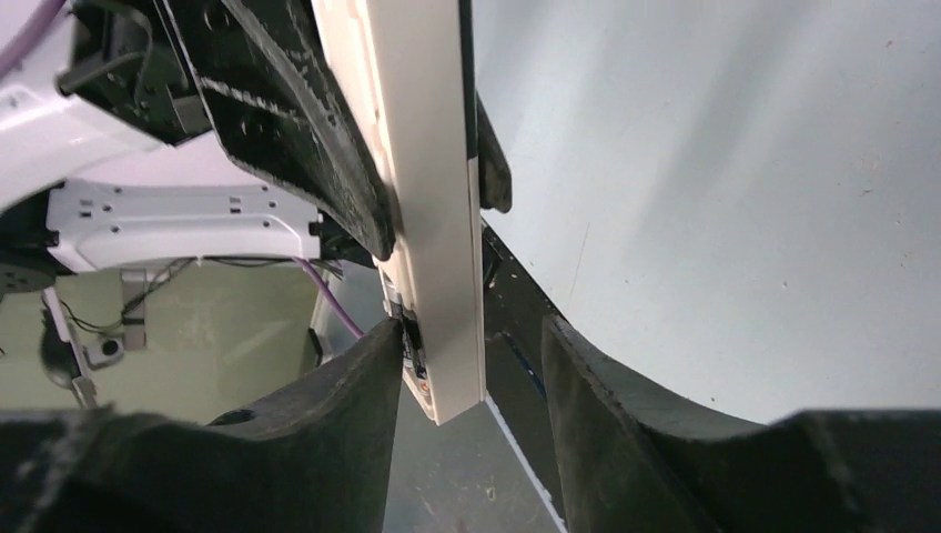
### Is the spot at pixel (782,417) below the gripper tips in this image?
yes

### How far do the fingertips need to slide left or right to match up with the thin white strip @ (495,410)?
right: 2.0 cm

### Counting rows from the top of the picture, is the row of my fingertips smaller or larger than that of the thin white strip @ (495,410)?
smaller

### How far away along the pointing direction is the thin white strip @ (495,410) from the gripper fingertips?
9.8 cm

